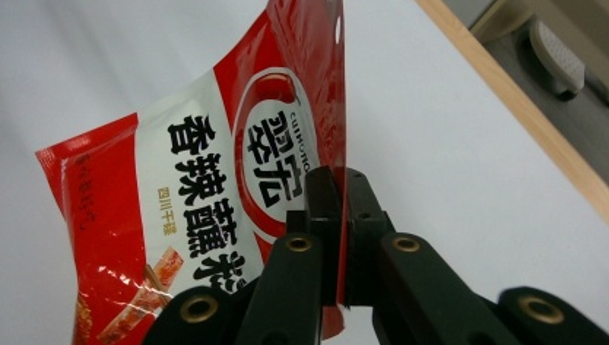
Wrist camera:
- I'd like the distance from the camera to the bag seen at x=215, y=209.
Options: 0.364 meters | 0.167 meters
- 0.167 meters
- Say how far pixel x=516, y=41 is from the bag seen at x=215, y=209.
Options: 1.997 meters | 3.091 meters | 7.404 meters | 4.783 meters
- 1.997 meters
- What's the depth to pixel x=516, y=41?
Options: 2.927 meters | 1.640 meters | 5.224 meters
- 1.640 meters
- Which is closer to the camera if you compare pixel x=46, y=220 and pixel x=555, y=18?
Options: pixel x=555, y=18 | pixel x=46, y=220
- pixel x=46, y=220
